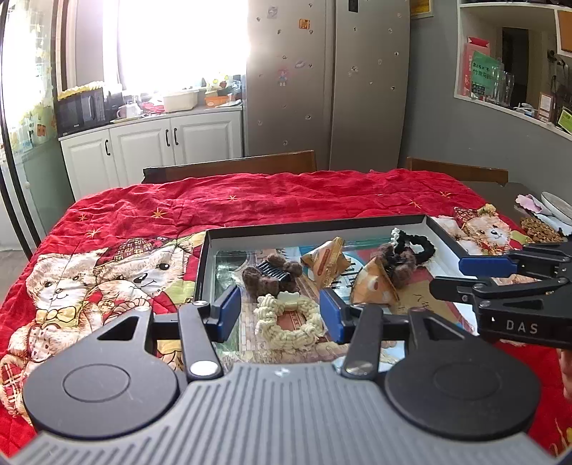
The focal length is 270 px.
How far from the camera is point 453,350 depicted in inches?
2.33

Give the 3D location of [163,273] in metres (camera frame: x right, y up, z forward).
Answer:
(-0.148, -0.057, 0.301)

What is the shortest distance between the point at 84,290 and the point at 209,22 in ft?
6.836

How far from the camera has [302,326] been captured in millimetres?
225

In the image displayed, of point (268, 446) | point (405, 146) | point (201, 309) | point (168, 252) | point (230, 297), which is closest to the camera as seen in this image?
point (268, 446)

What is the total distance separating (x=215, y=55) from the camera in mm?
1665

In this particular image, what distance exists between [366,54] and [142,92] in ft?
5.112

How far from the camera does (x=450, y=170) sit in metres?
0.738

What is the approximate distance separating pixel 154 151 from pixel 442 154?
172.8 centimetres

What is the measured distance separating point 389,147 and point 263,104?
0.772 meters

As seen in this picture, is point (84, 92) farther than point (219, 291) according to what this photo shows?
Yes

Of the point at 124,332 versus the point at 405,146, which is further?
the point at 405,146

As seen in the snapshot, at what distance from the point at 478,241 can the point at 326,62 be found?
1162 mm

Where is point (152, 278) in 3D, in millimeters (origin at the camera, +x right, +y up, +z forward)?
(-159, -62, 290)

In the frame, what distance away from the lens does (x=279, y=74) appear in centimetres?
114.4

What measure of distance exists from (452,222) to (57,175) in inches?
89.47

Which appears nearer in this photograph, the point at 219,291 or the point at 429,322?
the point at 429,322

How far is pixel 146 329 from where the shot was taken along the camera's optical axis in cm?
7.6

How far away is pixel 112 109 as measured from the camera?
1417 mm

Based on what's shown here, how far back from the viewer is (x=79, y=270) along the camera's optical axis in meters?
0.291

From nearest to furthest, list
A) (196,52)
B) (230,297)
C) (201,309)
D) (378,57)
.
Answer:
(201,309) → (230,297) → (378,57) → (196,52)

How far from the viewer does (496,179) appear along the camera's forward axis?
739 millimetres

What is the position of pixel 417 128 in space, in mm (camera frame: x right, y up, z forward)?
(786, 579, 1339)
